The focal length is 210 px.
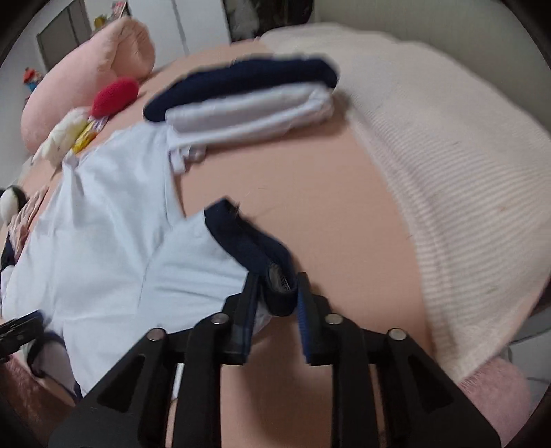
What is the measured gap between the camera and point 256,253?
137 millimetres

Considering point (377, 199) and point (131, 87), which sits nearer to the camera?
point (377, 199)

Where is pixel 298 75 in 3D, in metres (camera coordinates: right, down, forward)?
(0.031, -0.172, 0.198)

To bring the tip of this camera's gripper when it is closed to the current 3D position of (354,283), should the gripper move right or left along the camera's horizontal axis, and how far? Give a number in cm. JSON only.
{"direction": "right", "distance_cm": 6.4}

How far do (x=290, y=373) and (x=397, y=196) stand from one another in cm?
18.0

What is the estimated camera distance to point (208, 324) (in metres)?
0.074

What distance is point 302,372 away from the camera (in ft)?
0.399

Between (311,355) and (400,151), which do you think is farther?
(400,151)

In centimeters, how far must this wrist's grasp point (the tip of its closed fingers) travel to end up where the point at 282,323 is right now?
3.4

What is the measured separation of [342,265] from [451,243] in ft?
0.320

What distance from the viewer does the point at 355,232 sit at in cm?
17.6

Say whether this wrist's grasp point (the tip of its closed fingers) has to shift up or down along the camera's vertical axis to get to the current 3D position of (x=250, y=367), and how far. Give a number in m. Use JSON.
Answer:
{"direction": "down", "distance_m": 0.063}

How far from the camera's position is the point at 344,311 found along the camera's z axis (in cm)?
14.2

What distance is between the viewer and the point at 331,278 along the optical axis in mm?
159

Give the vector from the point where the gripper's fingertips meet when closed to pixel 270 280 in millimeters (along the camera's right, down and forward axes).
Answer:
(-2, -5, -8)

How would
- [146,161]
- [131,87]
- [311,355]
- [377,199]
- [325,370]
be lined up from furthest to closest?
[131,87], [146,161], [377,199], [325,370], [311,355]

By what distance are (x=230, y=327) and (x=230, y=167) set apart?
7.80 inches

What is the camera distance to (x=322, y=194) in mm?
203

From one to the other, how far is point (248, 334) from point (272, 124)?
20.9 cm

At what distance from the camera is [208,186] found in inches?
8.93

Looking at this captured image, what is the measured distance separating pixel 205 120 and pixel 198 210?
103 millimetres

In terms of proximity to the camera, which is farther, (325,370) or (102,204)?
(102,204)

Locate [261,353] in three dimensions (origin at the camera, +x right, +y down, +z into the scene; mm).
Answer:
(-6, 89, 131)

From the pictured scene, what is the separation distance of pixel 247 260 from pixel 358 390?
10.4 centimetres

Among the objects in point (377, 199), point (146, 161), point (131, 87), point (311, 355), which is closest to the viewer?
point (311, 355)

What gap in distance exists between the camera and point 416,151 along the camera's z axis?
0.587 feet

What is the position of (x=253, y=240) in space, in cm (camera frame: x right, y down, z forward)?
(-1.2, 1.0, 14.5)
